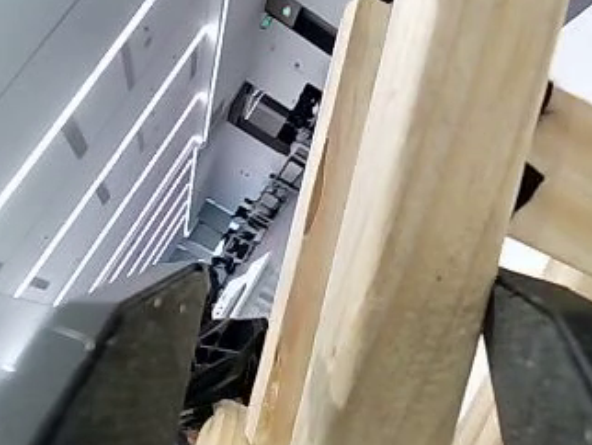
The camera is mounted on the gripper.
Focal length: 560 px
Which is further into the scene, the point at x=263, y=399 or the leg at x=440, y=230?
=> point at x=263, y=399
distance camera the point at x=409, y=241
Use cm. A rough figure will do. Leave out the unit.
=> 8
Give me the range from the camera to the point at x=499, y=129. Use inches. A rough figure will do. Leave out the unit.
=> 3
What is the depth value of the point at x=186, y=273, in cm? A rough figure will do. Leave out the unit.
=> 9
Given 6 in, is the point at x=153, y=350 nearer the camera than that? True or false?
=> True
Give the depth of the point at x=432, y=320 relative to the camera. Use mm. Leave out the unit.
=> 85
